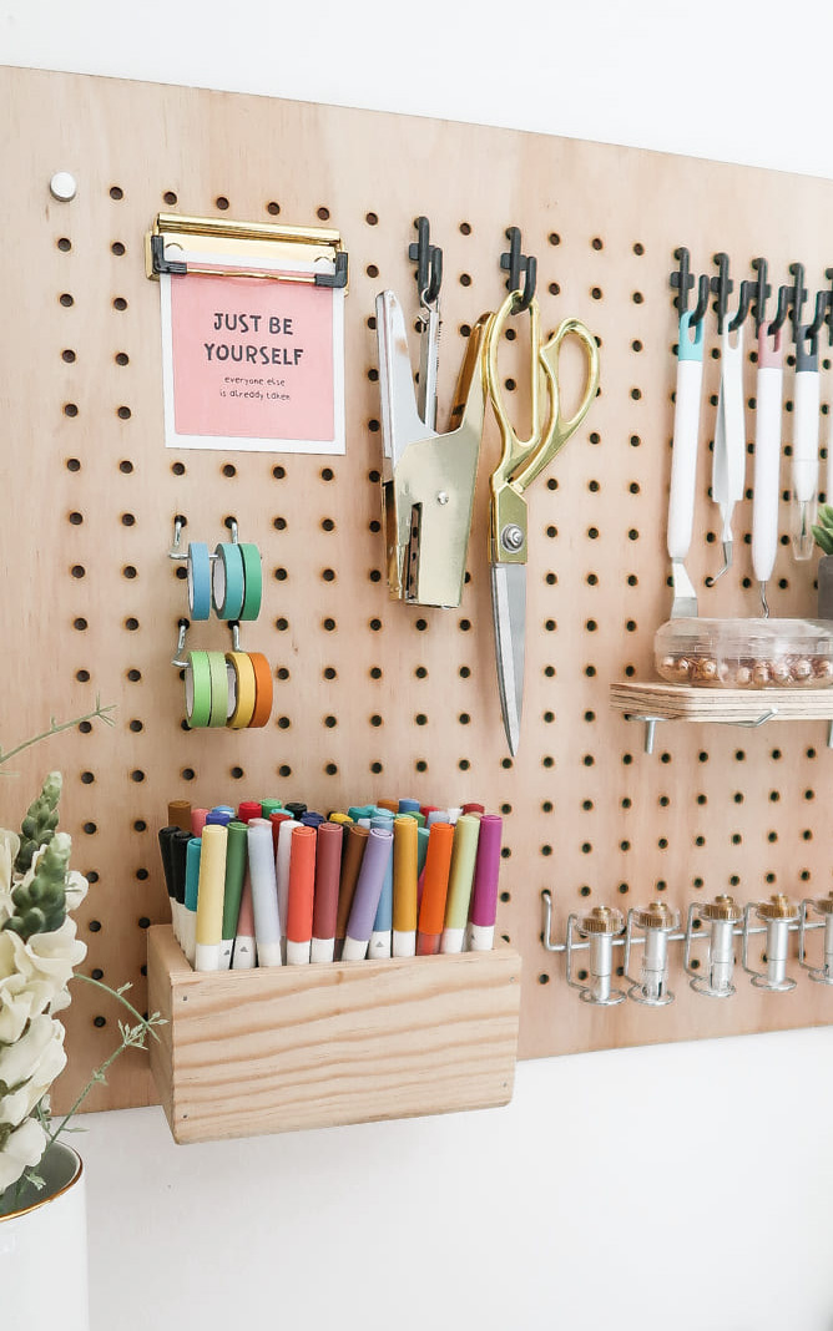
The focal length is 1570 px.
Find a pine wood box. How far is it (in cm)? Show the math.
Location: (329, 1039)
Opposite edges: (151, 1051), (516, 1030)
Size in the image = √((516 - 151)² + (1051 - 1030)²) = 366 px
True size ≈ 16.7 cm
Depth = focal length · true size / size in the image = 1570 · 16.7 / 366 = 71.6 cm
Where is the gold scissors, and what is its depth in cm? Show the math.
Location: (516, 487)
Opposite edges: (511, 755), (536, 304)
Size in the image = √((536 - 511)² + (755 - 304)²) = 452 px
True size ≈ 22.6 cm
Depth = focal length · true size / size in the image = 1570 · 22.6 / 452 = 78.5 cm
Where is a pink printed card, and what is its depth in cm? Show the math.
Location: (251, 360)
Opposite edges: (178, 254), (331, 451)
Size in the image = √((331 - 178)² + (451 - 254)²) = 249 px
True size ≈ 12.1 cm
Depth = focal length · true size / size in the image = 1570 · 12.1 / 249 = 76.3 cm
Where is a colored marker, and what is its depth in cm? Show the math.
Location: (264, 892)
Opposite edges: (257, 819), (271, 965)
Size in the image = √((271 - 257)² + (965 - 819)²) = 147 px
True size ≈ 6.6 cm
Depth = focal length · true size / size in the image = 1570 · 6.6 / 147 = 70.5 cm
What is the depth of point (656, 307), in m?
0.837
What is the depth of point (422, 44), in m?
0.801
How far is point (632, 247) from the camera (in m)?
0.830
